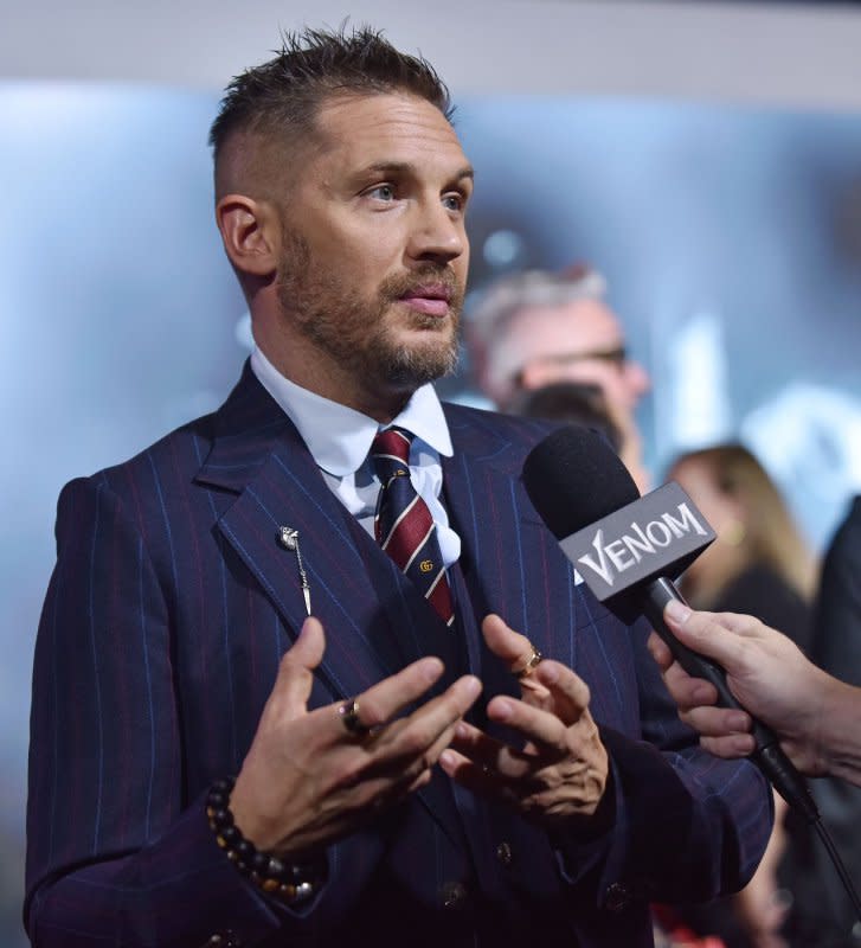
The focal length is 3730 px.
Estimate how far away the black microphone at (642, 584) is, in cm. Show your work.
Opposite edges: (544, 437), (818, 816)
True span across the view ≈ 24.4 cm
Apparent span = √((818 − 544)² + (816 − 437)²) = 468 px
Distance = focal length × true span ÷ apparent span = 3730 × 24.4 ÷ 468 = 194.5 cm
